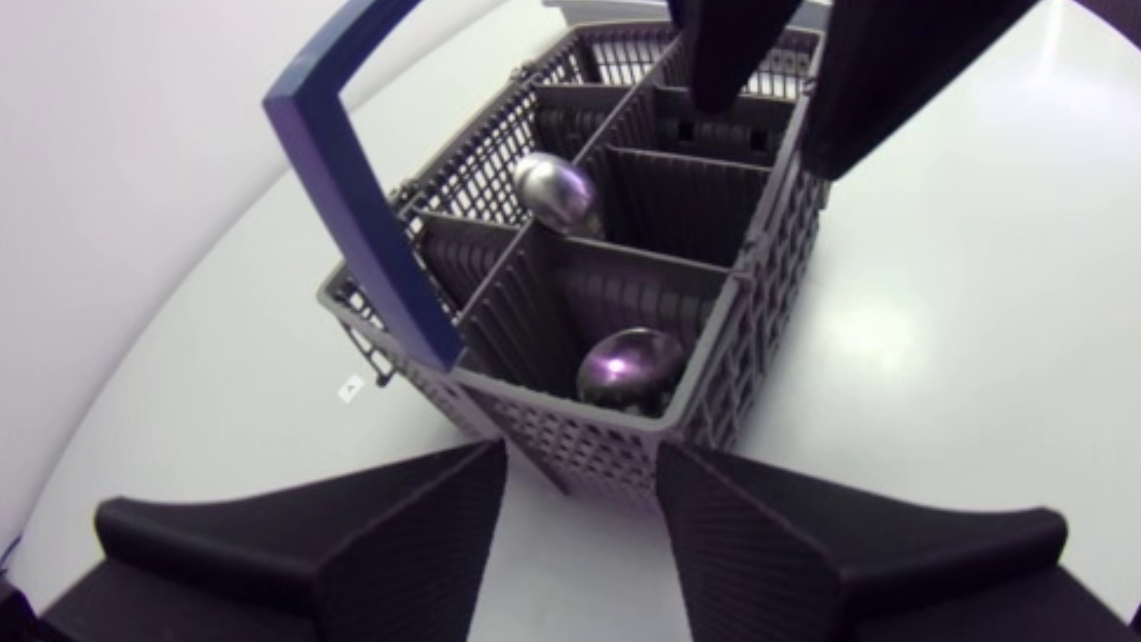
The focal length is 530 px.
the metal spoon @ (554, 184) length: 34 millimetres
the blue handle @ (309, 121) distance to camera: 93 millimetres
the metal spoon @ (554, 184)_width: 23 millimetres
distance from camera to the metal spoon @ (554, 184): 178 millimetres
